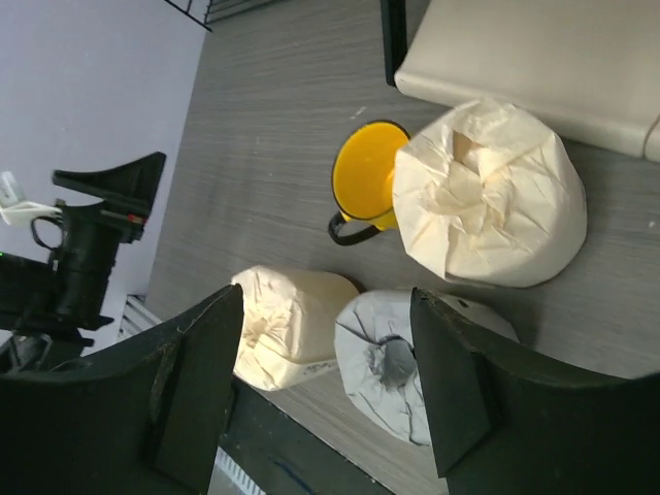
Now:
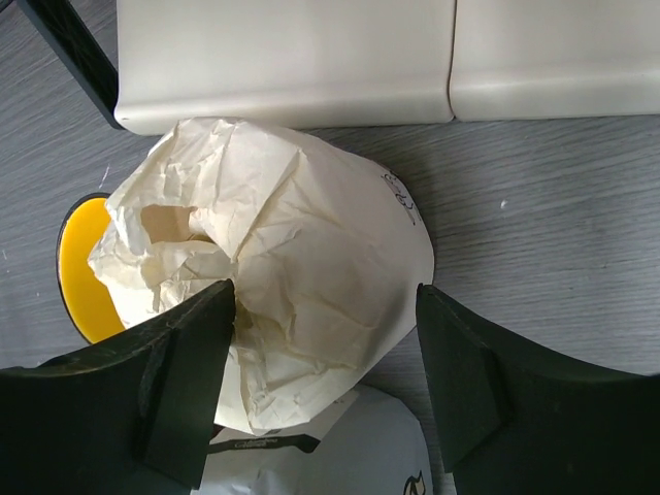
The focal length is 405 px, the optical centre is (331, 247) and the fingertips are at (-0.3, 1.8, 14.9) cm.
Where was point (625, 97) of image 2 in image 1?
out of view
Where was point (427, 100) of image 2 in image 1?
[629, 138]
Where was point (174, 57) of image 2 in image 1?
[458, 50]
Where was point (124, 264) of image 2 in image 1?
[441, 157]
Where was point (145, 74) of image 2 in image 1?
[431, 55]
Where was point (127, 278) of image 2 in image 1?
[437, 165]
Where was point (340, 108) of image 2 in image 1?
[565, 123]
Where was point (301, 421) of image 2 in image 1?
[480, 273]
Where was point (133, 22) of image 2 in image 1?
[440, 14]
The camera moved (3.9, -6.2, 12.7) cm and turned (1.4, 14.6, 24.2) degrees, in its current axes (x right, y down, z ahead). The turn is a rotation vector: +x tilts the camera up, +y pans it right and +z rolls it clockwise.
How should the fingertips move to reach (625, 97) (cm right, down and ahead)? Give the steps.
Same point in image 1: out of view, so can't triangulate
Estimated depth ≈ 16.1 cm
Right of the camera ≈ 11.9 cm
Down from the camera ≈ -6.0 cm
Offset = (right, down, depth) − fingertips = (11.9, -6.0, 16.1) − (-0.3, 1.8, 14.9) = (12.2, -7.8, 1.2) cm
Between the fingers? no
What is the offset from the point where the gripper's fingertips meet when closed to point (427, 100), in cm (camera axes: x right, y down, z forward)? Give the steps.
Same point in image 1: (629, 138)
Lens distortion: small, but the parallax is too slight for a reliable depth
Estimated depth ≈ 19.1 cm
Right of the camera = (x − centre x) × depth / focal length = (427 − 331) × 19.1 / 405 = 4.5 cm
Down from the camera = (y − centre y) × depth / focal length = (100 − 247) × 19.1 / 405 = -6.9 cm
Offset = (right, down, depth) − fingertips = (4.5, -6.9, 19.1) − (-0.3, 1.8, 14.9) = (4.8, -8.7, 4.2) cm
Between the fingers? no
